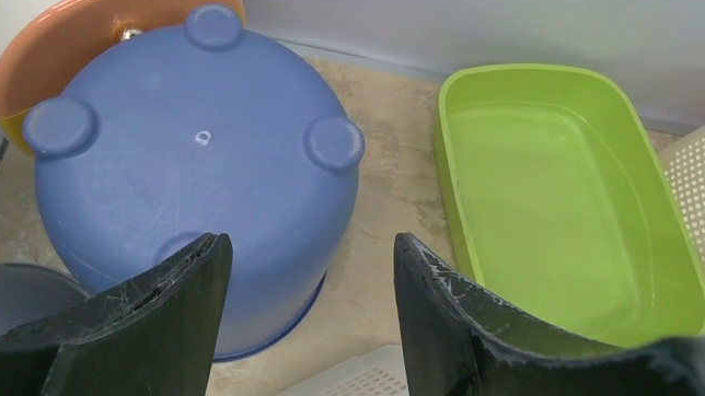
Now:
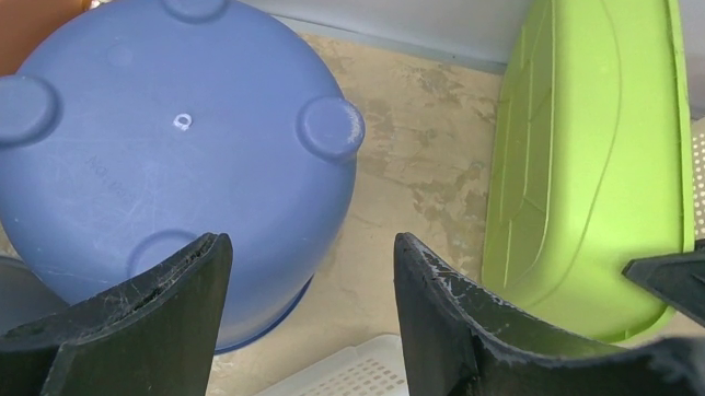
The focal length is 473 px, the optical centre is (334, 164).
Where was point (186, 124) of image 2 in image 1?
[206, 139]
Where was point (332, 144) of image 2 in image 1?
[334, 158]
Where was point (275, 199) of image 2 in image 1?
[283, 206]
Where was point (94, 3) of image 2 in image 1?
[126, 34]
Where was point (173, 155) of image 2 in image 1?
[194, 167]
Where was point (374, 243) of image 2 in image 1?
[380, 256]
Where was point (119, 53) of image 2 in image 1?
[149, 78]
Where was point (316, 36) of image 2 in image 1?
[326, 61]
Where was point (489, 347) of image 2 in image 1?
on the gripper
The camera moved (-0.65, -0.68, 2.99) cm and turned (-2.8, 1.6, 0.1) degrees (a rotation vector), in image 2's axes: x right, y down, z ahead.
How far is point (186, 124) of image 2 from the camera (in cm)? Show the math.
In image 1: (206, 139)
Lens distortion: small
Without the rotation = (206, 139) rotated by (2.8, -1.6, -0.1) degrees = (191, 116)
Disparity in y = 116 - 124 = -8 px, too small to triangulate
Estimated depth ≈ 24.4 cm
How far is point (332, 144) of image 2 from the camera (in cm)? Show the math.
In image 1: (334, 158)
Lens distortion: small
Without the rotation = (334, 158) rotated by (2.8, -1.6, -0.1) degrees = (321, 135)
Disparity in x = 321 - 332 = -11 px
Pixels from centre = 321 - 334 = -13 px
Depth = (focal length * move right - pixels from centre * move ahead) / disparity = (473 * (-0.65) - (-13) * 2.99) / (-11) = (-307.45 - (-38.87)) / (-11) = -268.58 / (-11) = 24.4 cm
